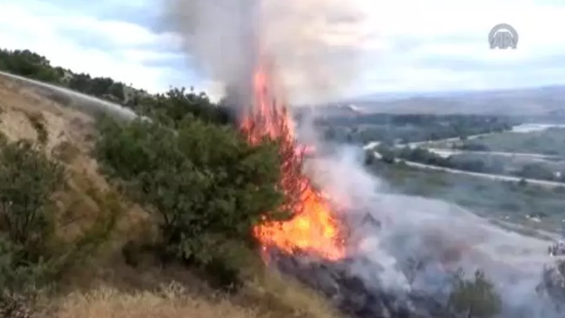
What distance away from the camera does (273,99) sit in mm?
29299

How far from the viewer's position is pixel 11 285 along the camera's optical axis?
411 inches

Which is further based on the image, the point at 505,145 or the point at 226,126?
the point at 505,145

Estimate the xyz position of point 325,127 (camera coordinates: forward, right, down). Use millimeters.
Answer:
(31602, 1479, -1097)

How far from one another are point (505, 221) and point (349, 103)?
21.9 feet

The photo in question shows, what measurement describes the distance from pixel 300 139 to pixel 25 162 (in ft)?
45.9

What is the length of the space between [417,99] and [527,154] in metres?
4.98

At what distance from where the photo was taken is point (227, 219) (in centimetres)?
2002

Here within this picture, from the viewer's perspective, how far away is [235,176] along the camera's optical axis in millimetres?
21062

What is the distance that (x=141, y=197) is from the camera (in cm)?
2047

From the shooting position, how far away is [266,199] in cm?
2076

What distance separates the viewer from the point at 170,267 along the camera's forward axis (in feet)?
63.5

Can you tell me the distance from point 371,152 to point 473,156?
4022mm

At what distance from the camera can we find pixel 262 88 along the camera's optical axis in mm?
28976

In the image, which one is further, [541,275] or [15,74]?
[15,74]

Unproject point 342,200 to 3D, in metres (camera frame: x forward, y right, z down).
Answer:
(29.84, 1.95, 1.36)

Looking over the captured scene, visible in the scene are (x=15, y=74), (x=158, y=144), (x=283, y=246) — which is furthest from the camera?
(x=15, y=74)

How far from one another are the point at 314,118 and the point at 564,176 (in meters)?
8.22

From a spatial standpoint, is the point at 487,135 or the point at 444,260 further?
the point at 487,135

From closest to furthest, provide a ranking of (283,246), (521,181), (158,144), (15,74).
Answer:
(158,144)
(283,246)
(521,181)
(15,74)

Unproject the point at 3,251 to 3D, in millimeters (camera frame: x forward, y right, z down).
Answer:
(12564, -3928, 1297)

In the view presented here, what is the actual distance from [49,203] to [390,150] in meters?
18.3

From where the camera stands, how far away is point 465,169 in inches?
1246
